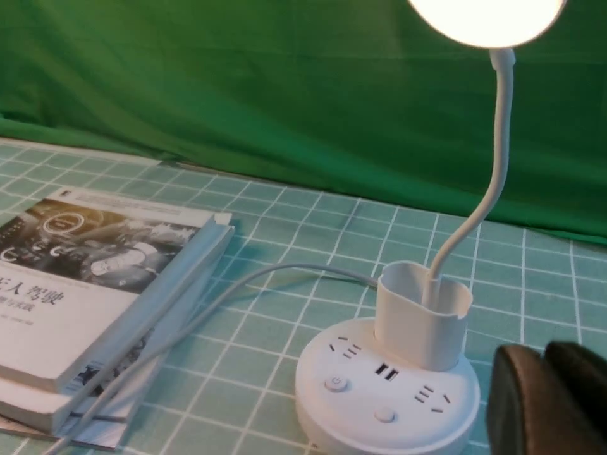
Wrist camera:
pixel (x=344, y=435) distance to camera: 374 mm
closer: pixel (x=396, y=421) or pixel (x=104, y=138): pixel (x=396, y=421)
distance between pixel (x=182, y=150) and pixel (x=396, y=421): 495 mm
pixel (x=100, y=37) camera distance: 740 mm
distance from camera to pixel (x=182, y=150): 757 mm
